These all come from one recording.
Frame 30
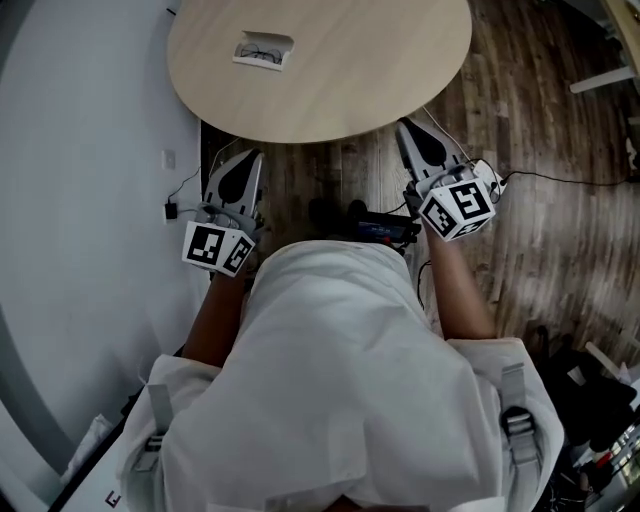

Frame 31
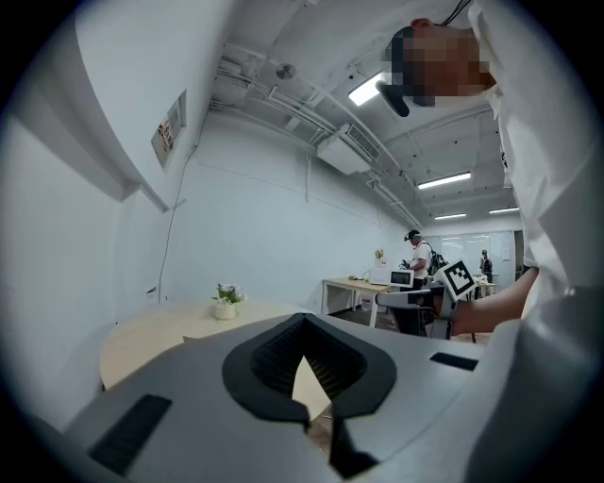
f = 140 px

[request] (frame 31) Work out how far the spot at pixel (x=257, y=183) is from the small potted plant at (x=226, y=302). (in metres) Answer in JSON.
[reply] {"value_m": 1.71}
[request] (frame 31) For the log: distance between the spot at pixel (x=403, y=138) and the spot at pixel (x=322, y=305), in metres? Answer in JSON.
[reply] {"value_m": 3.52}
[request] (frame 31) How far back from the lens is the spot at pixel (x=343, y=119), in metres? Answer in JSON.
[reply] {"value_m": 1.99}
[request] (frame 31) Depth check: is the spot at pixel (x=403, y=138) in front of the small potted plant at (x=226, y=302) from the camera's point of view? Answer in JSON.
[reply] {"value": false}
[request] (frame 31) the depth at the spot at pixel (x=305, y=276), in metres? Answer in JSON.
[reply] {"value_m": 2.24}
